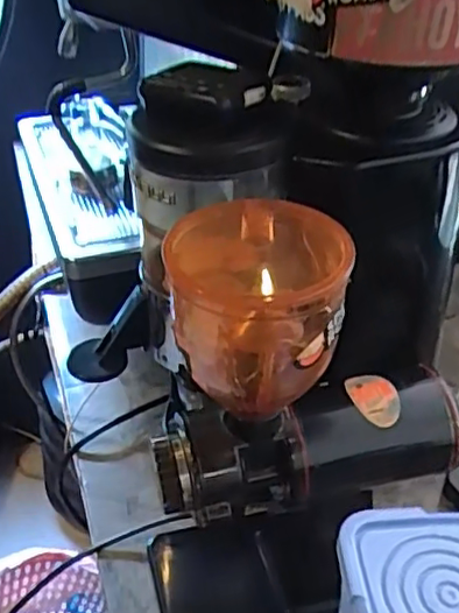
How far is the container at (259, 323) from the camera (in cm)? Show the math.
Edge pixels: (257, 198), (257, 421)
Actual size ≈ 13.4 cm
Size in pixels = 421 - 198 = 223 px
Focal length ≈ 680 px
Depth = focal length × actual size / size in pixels = 680 × 13.4 / 223 = 40.9 cm
